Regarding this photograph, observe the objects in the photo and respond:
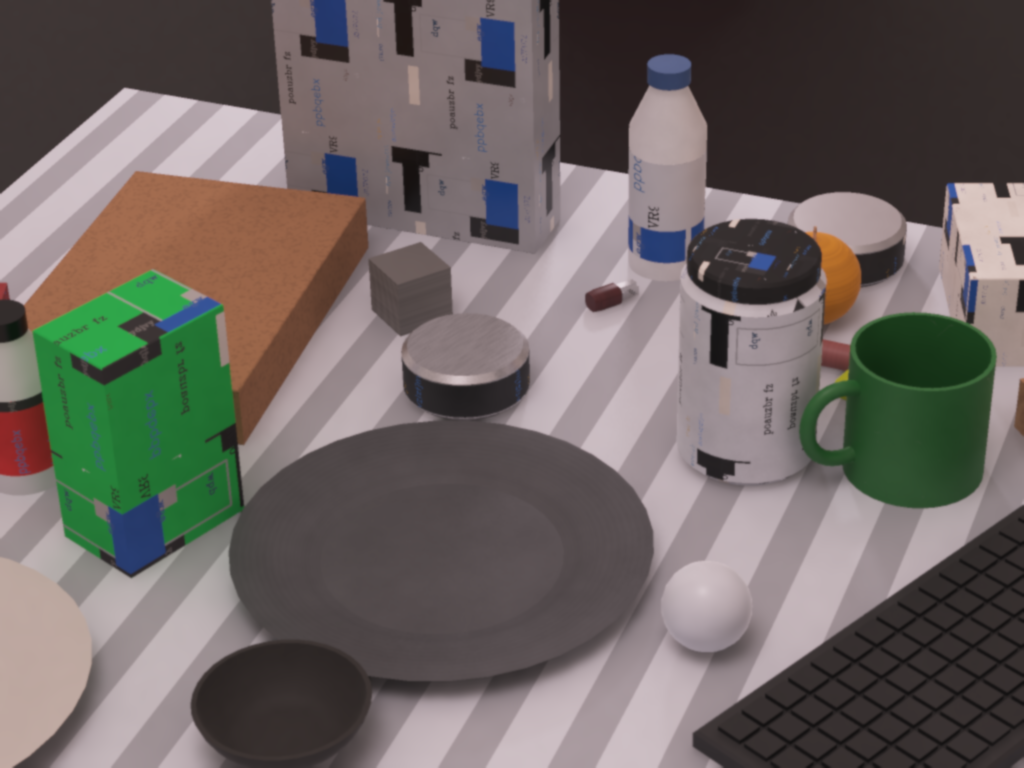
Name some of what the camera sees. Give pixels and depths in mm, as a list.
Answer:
- bottle (665, 172): 1633 mm
- bowl (281, 704): 1306 mm

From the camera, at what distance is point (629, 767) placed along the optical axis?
1.264m

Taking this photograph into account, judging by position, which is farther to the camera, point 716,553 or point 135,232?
point 135,232

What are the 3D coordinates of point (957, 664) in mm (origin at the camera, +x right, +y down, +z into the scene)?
(248, 156, 1304)

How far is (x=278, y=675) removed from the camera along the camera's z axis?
1.311 metres

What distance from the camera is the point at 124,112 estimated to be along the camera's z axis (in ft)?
6.298

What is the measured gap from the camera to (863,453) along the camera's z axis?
57.12 inches

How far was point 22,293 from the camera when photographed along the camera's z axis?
1.686m

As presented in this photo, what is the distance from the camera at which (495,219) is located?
171.3 centimetres

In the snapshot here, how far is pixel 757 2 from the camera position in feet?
11.708

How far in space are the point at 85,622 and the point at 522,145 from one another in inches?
20.26

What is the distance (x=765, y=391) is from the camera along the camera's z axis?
1.428 m

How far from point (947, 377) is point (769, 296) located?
0.538ft

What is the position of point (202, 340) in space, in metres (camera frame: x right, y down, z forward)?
(-0.182, -0.026, 1.378)

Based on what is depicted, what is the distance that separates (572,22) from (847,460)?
215.0 centimetres

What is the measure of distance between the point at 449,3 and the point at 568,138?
5.221 ft

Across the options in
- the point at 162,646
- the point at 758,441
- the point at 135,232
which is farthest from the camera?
the point at 135,232
